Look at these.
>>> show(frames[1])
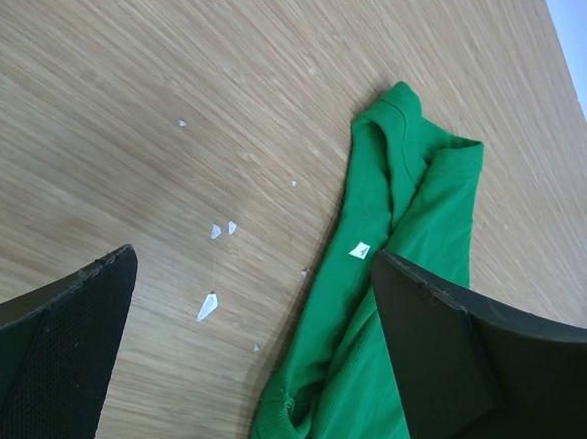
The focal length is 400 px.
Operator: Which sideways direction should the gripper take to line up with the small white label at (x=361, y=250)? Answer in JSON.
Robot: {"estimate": "right"}
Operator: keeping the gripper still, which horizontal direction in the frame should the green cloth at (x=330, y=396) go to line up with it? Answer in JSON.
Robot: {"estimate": "left"}
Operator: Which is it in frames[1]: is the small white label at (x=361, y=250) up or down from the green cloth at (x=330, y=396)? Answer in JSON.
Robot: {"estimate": "up"}
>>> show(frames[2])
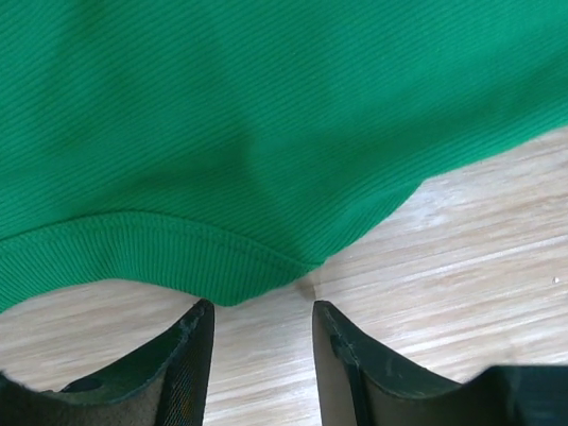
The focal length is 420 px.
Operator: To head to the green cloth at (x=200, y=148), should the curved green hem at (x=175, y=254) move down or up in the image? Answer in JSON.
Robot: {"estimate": "up"}
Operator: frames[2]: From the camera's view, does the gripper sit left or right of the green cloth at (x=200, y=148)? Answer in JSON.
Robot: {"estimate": "right"}
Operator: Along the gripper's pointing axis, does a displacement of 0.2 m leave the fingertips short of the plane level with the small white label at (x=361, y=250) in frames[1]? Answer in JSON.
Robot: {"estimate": false}
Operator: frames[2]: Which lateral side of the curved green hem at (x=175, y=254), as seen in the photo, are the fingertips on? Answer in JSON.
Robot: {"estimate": "right"}
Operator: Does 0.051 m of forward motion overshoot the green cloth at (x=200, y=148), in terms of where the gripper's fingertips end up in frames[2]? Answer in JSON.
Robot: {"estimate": true}
